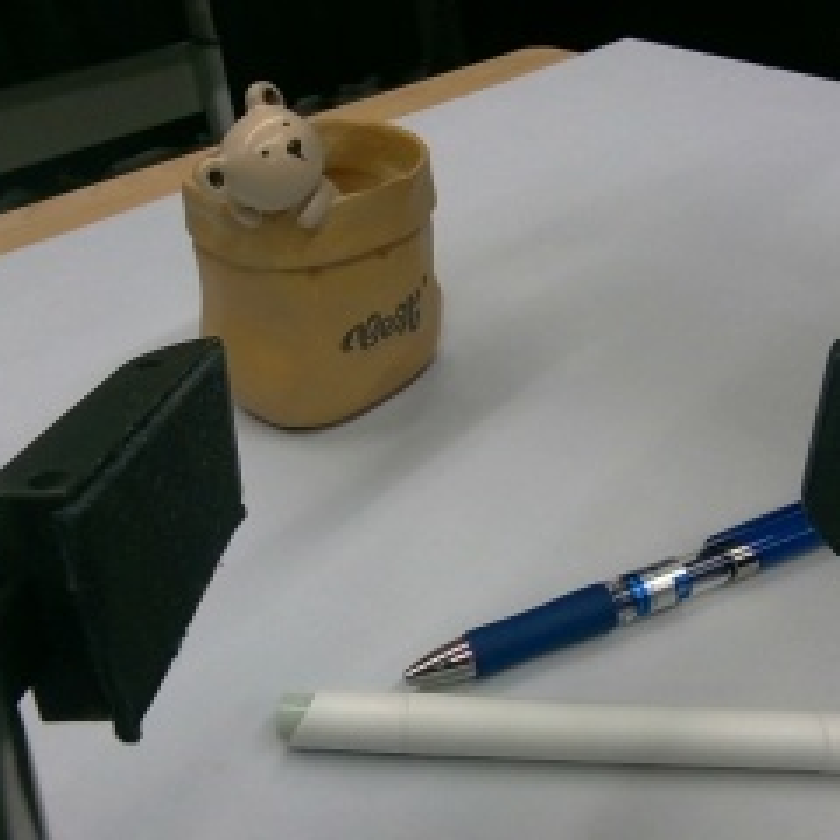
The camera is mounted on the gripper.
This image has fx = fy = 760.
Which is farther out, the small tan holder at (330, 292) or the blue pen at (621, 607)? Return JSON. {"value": "small tan holder"}
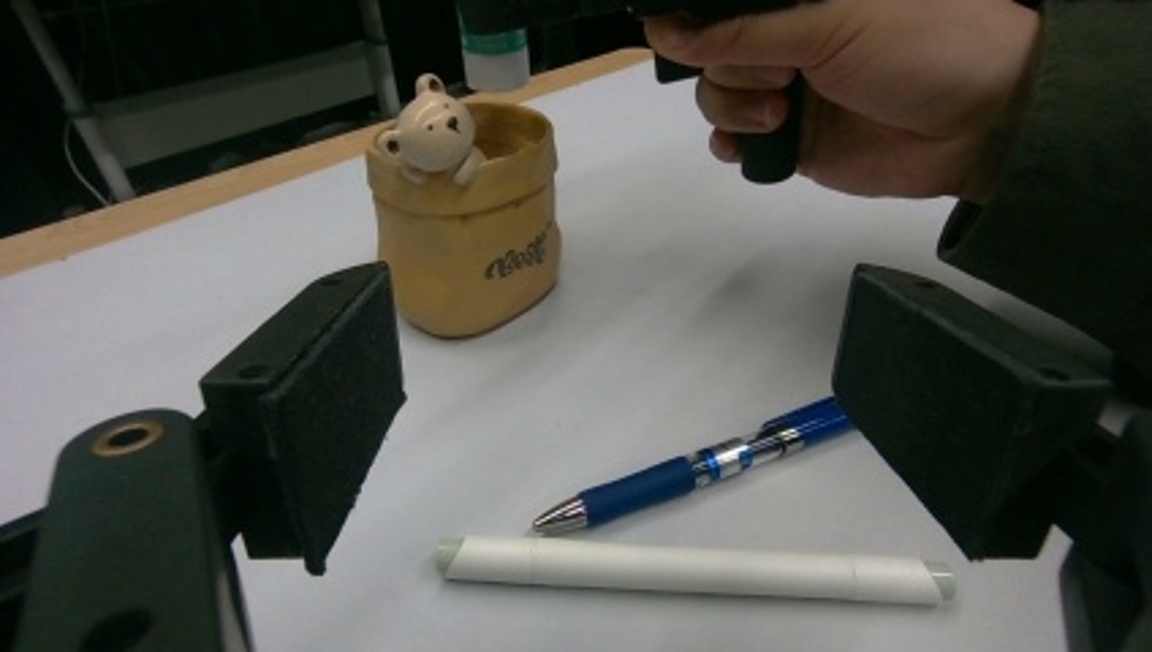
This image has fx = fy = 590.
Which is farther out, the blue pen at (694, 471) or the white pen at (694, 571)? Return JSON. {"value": "blue pen"}
